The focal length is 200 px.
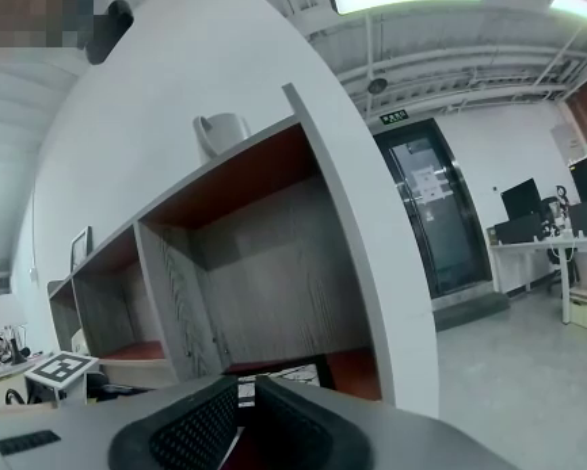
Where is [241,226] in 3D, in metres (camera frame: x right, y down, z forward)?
(-0.088, -0.016, 0.351)

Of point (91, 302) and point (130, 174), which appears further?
point (130, 174)

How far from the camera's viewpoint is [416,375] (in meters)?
0.250

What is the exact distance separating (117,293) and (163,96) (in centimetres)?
57.1

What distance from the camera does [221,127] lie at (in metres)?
0.266

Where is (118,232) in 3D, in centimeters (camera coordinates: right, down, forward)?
(-27.7, -1.6, 25.9)

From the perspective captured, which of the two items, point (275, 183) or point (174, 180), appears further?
point (174, 180)

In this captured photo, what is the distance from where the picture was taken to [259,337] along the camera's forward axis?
1.038ft

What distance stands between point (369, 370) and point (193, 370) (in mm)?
244

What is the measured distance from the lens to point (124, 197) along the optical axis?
46.6 cm

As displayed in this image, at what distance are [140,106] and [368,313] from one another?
790 mm

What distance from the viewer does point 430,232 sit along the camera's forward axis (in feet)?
8.810

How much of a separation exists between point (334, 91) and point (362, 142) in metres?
0.113

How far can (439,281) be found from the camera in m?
2.552

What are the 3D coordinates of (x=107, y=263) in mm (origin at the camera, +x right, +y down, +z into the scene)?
(-410, 47, 340)

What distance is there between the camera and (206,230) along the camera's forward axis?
0.368 meters

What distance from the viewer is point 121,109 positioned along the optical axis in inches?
21.28

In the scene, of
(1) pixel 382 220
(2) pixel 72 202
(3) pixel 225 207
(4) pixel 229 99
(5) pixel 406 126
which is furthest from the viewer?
(5) pixel 406 126

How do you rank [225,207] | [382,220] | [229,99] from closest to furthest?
1. [382,220]
2. [225,207]
3. [229,99]

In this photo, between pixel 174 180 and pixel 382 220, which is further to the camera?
pixel 174 180

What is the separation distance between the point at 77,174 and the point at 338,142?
3.380ft

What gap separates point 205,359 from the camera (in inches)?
10.53

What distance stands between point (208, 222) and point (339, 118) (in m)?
0.289
